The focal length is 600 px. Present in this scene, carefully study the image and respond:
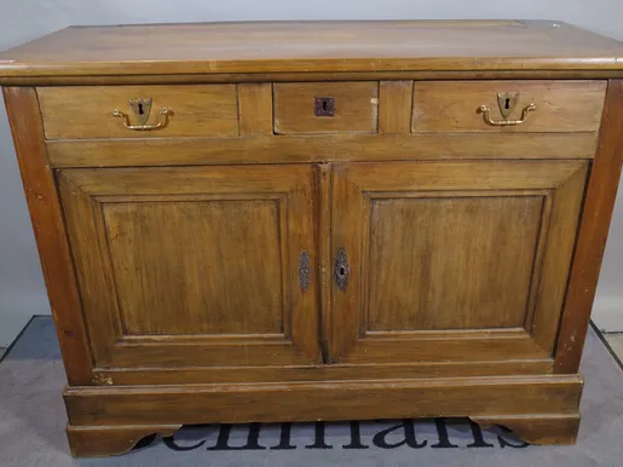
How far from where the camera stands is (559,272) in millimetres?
1409

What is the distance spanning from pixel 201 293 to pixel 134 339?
210 mm

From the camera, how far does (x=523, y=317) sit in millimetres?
1469

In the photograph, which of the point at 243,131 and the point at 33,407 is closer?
the point at 243,131

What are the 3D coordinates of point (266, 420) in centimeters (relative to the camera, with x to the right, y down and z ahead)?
(-12, 49, 157)

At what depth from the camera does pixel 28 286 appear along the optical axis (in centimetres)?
208

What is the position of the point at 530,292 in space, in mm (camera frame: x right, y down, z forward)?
(526, 141, 1436)

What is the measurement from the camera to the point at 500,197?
52.4 inches

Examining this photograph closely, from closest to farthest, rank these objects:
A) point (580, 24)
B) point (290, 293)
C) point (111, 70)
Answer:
point (111, 70), point (290, 293), point (580, 24)

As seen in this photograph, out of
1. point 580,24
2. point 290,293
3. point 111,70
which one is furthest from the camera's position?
point 580,24

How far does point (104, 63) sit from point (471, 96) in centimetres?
73

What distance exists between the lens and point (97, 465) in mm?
1559

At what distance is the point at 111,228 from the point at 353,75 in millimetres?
633

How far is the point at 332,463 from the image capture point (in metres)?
1.54

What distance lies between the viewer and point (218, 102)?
1.23m

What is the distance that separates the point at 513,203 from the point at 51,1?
1383 millimetres

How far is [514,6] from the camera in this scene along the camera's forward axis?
5.66 ft

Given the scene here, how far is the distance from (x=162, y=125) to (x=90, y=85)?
157mm

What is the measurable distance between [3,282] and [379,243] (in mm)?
1401

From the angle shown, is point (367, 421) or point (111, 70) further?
point (367, 421)

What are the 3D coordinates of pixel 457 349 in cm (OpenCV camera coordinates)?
(37, 29, 149)

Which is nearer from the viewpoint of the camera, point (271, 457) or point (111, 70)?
point (111, 70)

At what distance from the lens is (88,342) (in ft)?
4.84
